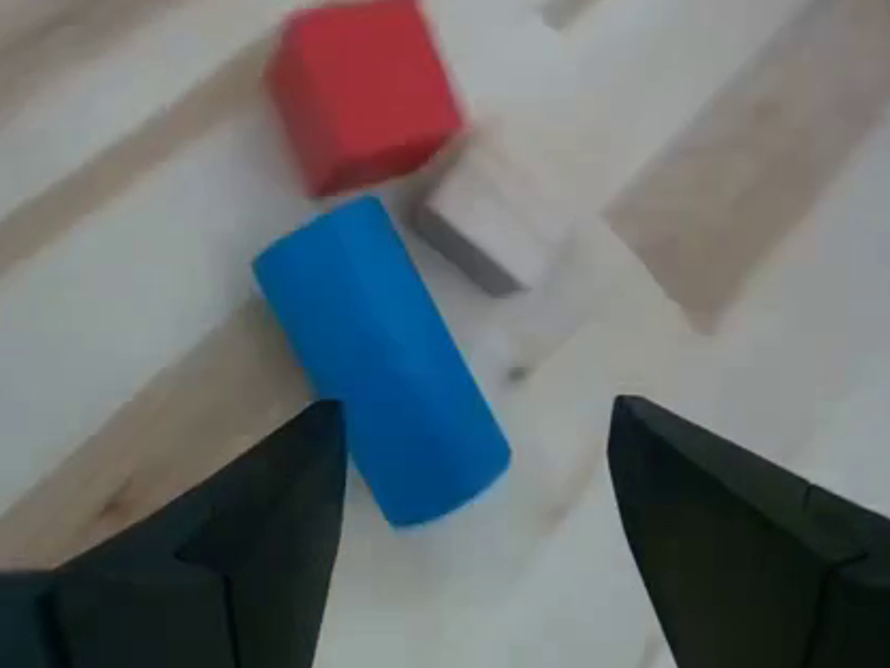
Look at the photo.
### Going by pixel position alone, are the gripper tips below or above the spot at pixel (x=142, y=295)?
In the picture, the gripper tips are below the spot at pixel (x=142, y=295).

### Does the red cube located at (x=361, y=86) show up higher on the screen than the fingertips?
Yes.

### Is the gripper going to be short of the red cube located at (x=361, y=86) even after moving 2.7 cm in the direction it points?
Yes.

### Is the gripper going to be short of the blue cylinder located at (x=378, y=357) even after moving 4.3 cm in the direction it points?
No.

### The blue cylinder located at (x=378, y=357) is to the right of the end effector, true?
No.

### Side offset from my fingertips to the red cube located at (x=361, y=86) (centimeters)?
Should be 2.2 cm left.

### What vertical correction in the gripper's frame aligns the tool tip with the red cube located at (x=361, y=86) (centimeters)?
You'd move 4.9 cm up.

